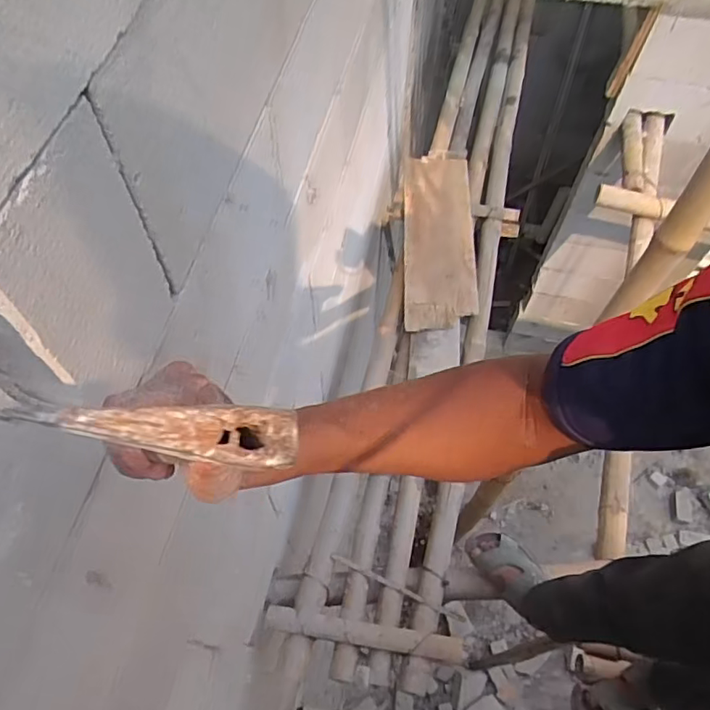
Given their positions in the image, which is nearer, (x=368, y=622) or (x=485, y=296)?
(x=368, y=622)

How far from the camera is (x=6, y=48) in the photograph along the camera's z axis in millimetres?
261

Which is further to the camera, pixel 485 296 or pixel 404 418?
pixel 485 296

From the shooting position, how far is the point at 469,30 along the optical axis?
215.1 cm

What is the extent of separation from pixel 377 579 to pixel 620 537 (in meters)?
0.543

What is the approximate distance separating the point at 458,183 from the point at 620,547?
1160 millimetres

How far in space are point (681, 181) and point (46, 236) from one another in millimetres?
2419

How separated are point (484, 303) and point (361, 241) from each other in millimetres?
595

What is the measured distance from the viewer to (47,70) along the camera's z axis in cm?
28.9

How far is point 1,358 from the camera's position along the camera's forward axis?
0.325m

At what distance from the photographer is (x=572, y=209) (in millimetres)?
2465

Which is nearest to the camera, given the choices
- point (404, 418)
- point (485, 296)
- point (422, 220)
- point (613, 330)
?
point (613, 330)

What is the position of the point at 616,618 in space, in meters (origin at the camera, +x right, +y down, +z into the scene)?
(0.411, 0.415, 0.882)

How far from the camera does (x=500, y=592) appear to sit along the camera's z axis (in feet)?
3.984

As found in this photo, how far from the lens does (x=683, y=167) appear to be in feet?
7.054

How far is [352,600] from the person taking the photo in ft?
3.945

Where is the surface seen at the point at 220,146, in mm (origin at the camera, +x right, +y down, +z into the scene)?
(-122, -189, 522)

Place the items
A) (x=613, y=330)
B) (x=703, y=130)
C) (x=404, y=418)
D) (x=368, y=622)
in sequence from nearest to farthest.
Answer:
(x=613, y=330), (x=404, y=418), (x=368, y=622), (x=703, y=130)

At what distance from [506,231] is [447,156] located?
1.120 feet

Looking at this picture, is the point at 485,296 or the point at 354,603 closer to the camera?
the point at 354,603

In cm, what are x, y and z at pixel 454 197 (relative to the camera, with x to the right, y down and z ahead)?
(31.3, -49.3, 179.6)

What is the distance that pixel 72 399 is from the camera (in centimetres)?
37.1

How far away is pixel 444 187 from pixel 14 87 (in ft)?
5.435
